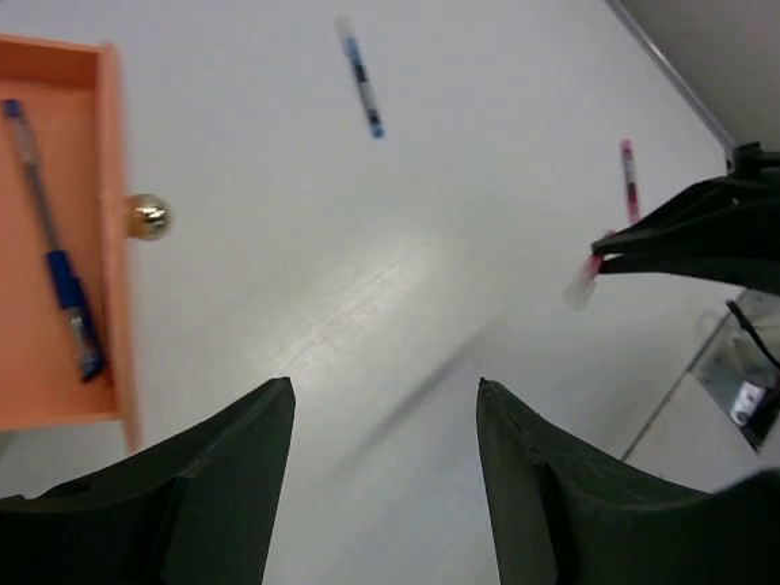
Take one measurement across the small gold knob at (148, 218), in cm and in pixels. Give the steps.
Physical span: about 2.2 cm
Opposite edges: (148, 194), (148, 239)
Apparent span = 239 - 194 = 45 px
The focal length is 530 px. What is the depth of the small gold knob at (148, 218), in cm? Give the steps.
Distance = focal length * physical span / apparent span = 530 * 2.2 / 45 = 25.9 cm
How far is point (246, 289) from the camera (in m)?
0.466
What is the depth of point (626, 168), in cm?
65.1
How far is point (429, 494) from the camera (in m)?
0.476
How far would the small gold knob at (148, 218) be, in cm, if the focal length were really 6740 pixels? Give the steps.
Distance = focal length * physical span / apparent span = 6740 * 2.2 / 45 = 329.5 cm
